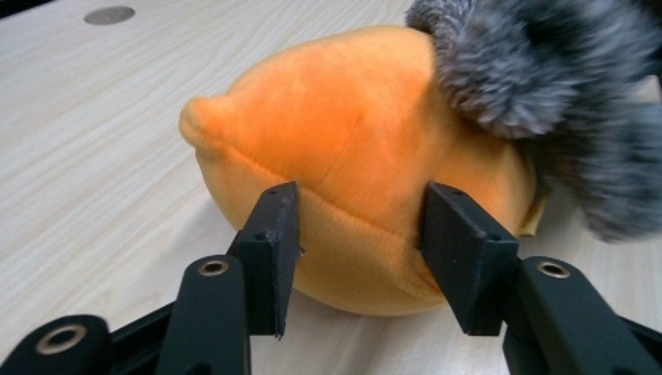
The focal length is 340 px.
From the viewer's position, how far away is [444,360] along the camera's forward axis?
14.3 centimetres

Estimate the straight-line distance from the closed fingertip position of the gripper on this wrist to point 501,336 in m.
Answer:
0.094

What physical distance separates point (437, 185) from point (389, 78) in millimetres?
33

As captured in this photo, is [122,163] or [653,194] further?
[122,163]

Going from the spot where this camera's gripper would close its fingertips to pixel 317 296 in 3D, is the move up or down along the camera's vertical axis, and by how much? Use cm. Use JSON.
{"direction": "down", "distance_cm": 3.0}

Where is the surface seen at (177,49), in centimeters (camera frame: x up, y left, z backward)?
(12.9, 14.3, -31.4)

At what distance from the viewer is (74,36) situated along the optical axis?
32.8cm

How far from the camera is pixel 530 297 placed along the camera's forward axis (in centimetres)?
6.1

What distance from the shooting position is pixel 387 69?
9.9 cm

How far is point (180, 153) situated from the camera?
0.222 metres

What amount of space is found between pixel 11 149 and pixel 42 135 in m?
0.019

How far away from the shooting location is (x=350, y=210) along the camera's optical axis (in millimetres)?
97

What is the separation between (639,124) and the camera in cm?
9.9

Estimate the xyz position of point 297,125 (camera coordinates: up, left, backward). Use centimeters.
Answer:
(1.8, 1.0, -9.8)

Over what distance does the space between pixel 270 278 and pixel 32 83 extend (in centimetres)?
32.4

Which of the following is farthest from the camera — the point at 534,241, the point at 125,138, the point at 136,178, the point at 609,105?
the point at 125,138

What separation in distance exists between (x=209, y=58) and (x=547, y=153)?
0.939 ft

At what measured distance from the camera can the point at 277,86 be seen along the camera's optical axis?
0.103 meters

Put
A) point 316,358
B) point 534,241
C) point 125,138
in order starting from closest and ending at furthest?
1. point 316,358
2. point 534,241
3. point 125,138

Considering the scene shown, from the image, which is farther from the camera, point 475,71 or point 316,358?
point 316,358

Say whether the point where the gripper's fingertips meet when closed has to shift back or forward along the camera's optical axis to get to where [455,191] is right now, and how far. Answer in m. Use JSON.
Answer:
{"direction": "back", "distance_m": 0.023}

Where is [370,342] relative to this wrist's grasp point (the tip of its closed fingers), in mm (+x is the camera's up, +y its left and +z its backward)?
(-60, -8, -33)

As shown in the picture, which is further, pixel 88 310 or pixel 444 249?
pixel 88 310

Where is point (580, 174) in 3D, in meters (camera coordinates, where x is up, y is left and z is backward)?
(0.004, -0.079, -0.107)

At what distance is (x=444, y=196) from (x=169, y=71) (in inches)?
11.06

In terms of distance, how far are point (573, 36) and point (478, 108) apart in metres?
0.031

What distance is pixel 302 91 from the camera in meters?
0.101
